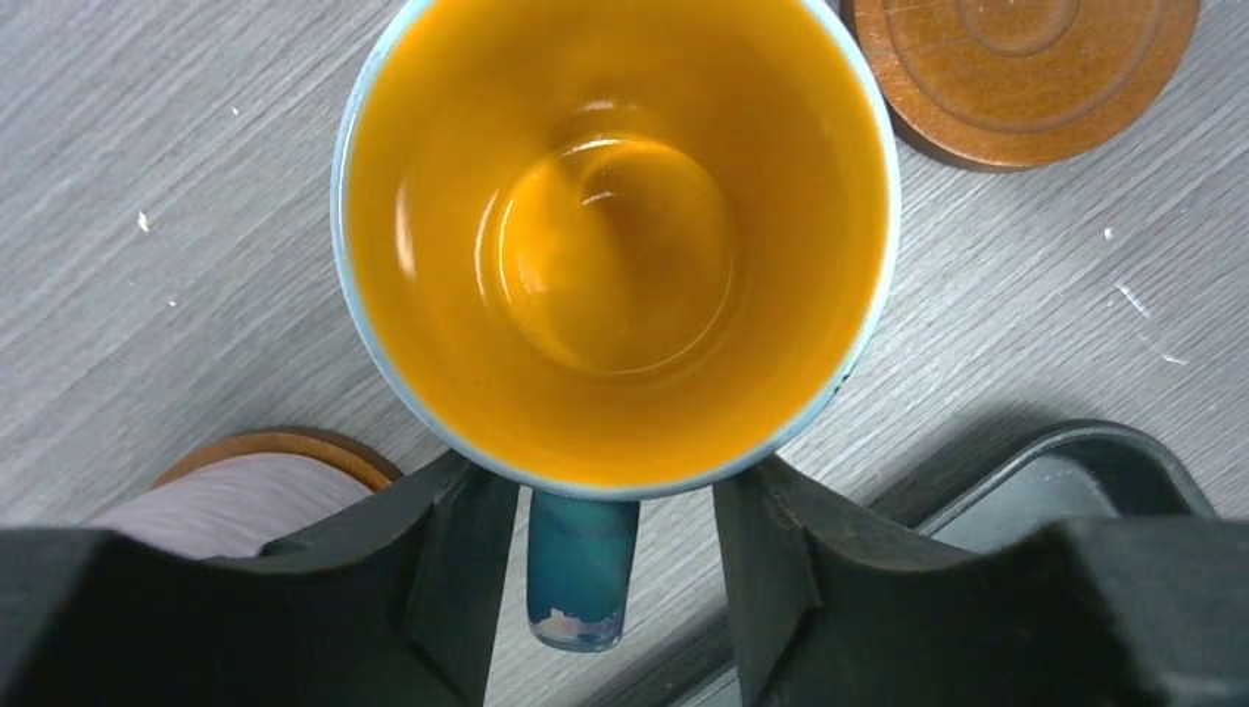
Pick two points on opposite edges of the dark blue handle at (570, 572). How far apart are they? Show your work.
Actual span ~ 1.8 cm
Edges: (527, 567), (629, 579)
Apparent span = sqrt((629 - 527)**2 + (579 - 567)**2) = 103 px
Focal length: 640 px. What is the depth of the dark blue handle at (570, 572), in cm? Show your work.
Depth = focal length * actual span / apparent span = 640 * 1.8 / 103 = 11.2 cm
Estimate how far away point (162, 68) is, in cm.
20.6
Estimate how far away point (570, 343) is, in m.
0.131
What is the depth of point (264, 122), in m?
0.208
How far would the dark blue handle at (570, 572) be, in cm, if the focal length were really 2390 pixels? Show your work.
Depth = focal length * actual span / apparent span = 2390 * 1.8 / 103 = 41.8 cm
